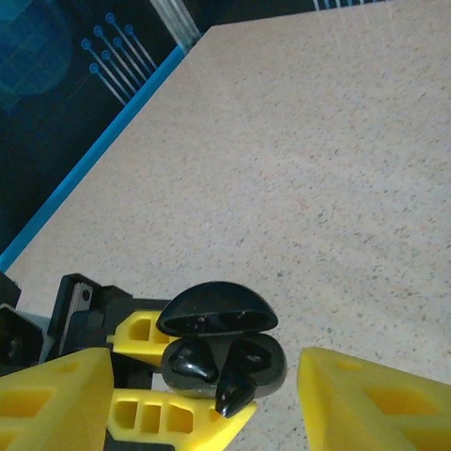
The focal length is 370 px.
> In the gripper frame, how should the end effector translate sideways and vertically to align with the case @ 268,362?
It's 1.0 inches right and 1.3 inches down.
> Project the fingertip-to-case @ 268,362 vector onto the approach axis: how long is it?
Roughly 1.3 inches ahead of the tips.
